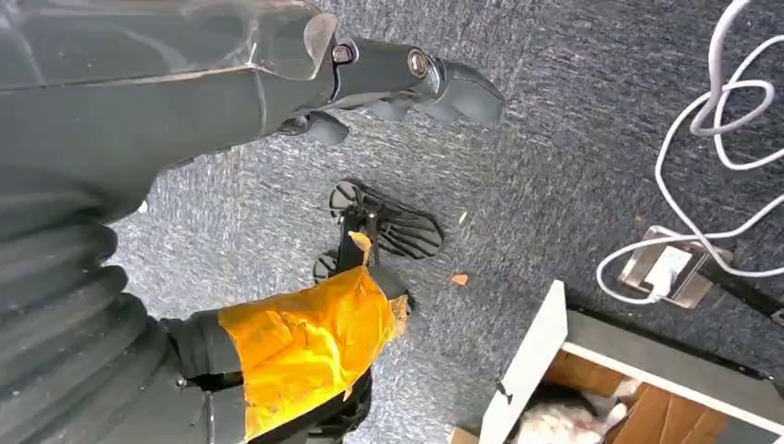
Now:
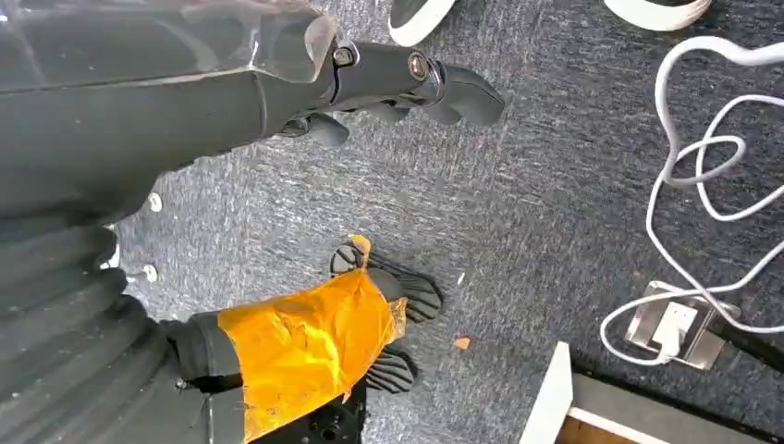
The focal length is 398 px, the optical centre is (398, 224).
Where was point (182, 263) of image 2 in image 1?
[173, 194]
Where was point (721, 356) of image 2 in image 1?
[707, 297]
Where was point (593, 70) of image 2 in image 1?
[622, 0]
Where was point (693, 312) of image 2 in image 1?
[688, 256]
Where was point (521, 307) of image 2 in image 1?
[521, 247]
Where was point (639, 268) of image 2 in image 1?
[641, 213]
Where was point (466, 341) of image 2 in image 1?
[464, 277]
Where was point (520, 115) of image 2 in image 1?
[537, 48]
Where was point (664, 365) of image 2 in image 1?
[652, 304]
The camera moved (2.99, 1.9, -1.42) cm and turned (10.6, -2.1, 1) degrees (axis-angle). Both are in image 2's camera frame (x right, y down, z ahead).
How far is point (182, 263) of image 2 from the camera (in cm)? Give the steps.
Match in image 1: (173, 194)
Lens distortion: small
Corrected for the turn = (173, 194) rotated by (-10.6, 2.1, -1) degrees = (191, 271)
Disparity in x = 191 − 182 = 9 px, too small to triangulate
Depth ≈ 100.9 cm
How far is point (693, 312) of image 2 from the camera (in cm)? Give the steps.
Match in image 1: (688, 256)
Lens distortion: small
Corrected for the turn = (688, 256) rotated by (-10.6, 2.1, -1) degrees = (722, 329)
Disparity in x = 722 − 693 = 29 px
Pixels from centre = 722 − 398 = 324 px
Depth = (focal length × move right − pixels from centre × move ahead) ÷ disparity = (398 × 2.99 − 324 × (-1.42)) ÷ 29 = (1190.02 − (-460.08)) ÷ 29 = 1650.1 ÷ 29 = 56.9 cm
